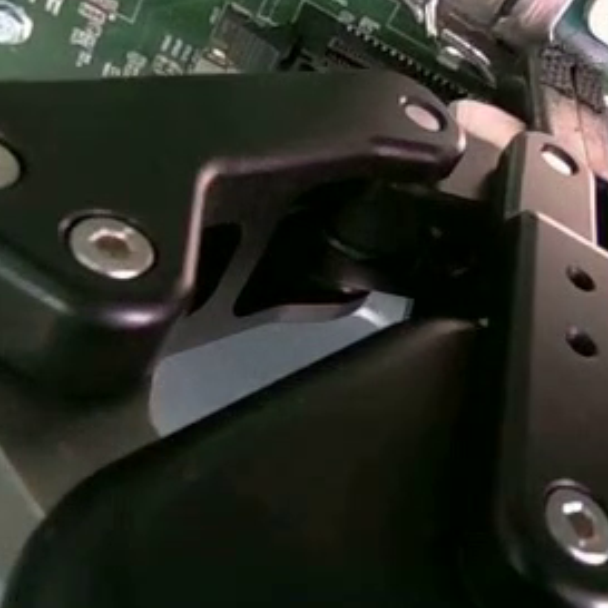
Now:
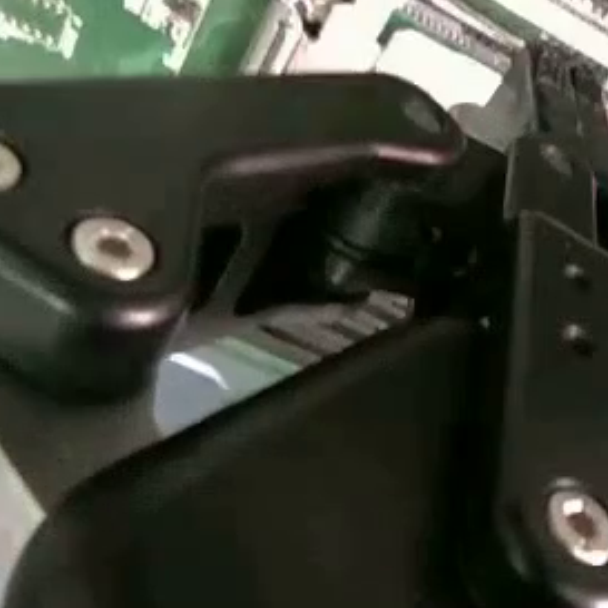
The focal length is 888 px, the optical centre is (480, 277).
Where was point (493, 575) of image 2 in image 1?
on the gripper
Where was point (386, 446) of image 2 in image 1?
on the gripper
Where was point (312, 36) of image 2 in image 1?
out of view
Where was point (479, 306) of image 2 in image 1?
on the gripper
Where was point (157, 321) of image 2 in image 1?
on the gripper
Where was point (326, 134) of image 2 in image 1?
on the gripper
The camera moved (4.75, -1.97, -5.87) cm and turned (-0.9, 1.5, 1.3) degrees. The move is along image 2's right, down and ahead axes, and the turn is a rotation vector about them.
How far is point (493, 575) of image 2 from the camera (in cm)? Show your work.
Same point in image 1: it moves with the camera, so can't triangulate
Depth by eye ~ 6.6 cm
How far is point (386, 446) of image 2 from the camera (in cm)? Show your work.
Same point in image 1: it moves with the camera, so can't triangulate
Depth by eye ~ 7.6 cm
